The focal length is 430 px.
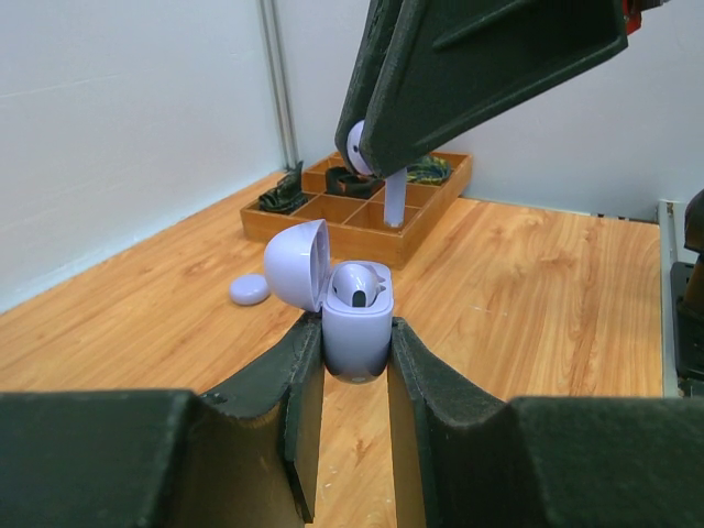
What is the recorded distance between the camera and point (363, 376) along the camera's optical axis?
12.3 cm

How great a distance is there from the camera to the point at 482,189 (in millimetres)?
819

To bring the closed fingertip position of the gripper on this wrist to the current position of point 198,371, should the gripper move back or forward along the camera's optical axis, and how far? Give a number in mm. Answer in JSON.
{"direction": "forward", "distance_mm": 275}

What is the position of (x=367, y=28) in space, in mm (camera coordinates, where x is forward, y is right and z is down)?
(133, 3, -75)

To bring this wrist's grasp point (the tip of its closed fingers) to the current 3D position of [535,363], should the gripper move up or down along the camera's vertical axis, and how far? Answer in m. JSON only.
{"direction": "down", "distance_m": 0.071}

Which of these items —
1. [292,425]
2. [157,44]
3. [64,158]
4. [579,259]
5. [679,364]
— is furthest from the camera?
[157,44]

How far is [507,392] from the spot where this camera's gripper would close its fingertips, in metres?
0.276

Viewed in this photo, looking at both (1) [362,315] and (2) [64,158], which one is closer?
(1) [362,315]

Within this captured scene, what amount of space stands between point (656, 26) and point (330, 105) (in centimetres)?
55.9

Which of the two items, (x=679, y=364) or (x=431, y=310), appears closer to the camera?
(x=679, y=364)

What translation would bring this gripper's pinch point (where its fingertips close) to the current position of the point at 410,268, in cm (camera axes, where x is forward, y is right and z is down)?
(41.1, 6.8, -1.7)

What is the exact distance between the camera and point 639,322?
439mm

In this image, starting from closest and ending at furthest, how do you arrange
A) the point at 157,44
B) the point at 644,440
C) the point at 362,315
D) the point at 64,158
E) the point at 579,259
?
1. the point at 644,440
2. the point at 362,315
3. the point at 579,259
4. the point at 64,158
5. the point at 157,44

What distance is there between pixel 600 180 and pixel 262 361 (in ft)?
2.517

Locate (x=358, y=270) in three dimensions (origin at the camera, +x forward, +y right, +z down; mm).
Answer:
(122, 0, 1)

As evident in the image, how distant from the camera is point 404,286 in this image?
20.69 inches

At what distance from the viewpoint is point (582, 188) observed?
2.401ft

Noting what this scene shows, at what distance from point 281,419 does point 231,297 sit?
0.467 meters

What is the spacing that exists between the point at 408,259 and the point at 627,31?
0.461 meters

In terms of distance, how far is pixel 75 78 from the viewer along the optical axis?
0.581 m

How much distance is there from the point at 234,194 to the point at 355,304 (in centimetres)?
77.0

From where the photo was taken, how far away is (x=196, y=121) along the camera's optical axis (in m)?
0.766

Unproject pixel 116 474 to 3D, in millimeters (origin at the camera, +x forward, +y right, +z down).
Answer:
(30, -17, 15)

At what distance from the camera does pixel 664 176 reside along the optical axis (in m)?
0.665

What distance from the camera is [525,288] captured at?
0.503 meters

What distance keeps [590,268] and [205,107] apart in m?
0.684

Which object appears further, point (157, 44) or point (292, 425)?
point (157, 44)
